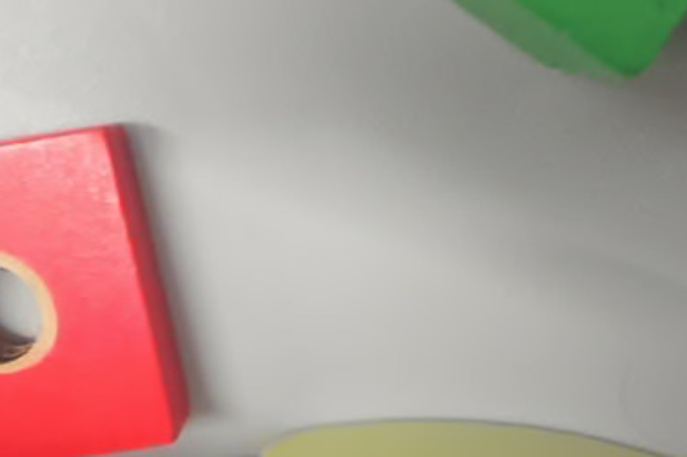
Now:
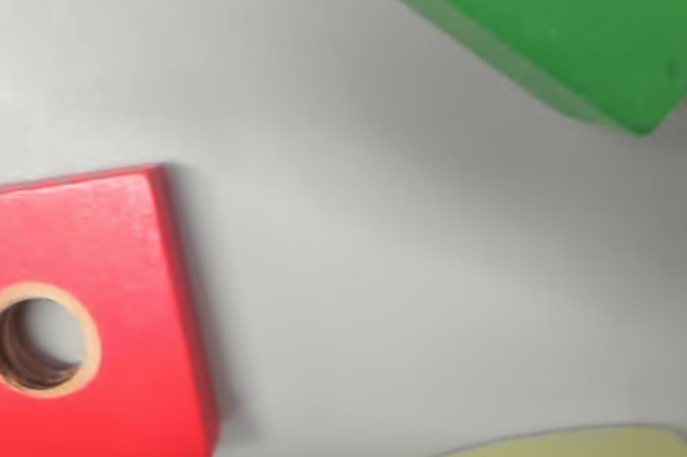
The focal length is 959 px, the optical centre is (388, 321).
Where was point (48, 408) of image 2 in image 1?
[2, 384]
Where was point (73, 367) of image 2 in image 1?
[30, 341]
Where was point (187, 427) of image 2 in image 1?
[151, 403]
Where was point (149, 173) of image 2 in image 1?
[106, 131]
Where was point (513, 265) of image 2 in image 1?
[498, 231]
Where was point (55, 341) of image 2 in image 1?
[11, 314]
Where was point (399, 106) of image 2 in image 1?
[375, 60]
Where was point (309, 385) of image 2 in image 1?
[282, 360]
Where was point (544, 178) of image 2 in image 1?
[530, 138]
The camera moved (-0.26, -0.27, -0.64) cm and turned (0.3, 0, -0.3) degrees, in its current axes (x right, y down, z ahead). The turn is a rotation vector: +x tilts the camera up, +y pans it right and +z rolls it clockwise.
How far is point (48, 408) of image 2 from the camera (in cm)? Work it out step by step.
Match in image 1: (2, 384)
Lens distortion: small
Corrected for the turn = (2, 384) rotated by (-0.3, 0, 0.3) degrees = (2, 387)
Parallax in x = 2 - 48 = -46 px
Pixels from centre = 2 - 388 = -386 px
Depth = (focal length × move right - pixels from centre × move ahead) / parallax = (959 × (-0.26) - (-386) × (-0.64)) / (-46) = (-249.34 - 247.04) / (-46) = -496.38 / (-46) = 10.8 cm
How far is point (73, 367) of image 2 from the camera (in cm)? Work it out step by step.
Match in image 1: (30, 341)
Lens distortion: small
Corrected for the turn = (30, 341) rotated by (-0.3, 0, 0.3) degrees = (30, 344)
Parallax in x = 30 - 73 = -43 px
Pixels from centre = 30 - 388 = -358 px
Depth = (focal length × move right - pixels from centre × move ahead) / parallax = (959 × (-0.26) - (-358) × (-0.64)) / (-43) = (-249.34 - 229.12) / (-43) = -478.46 / (-43) = 11.1 cm
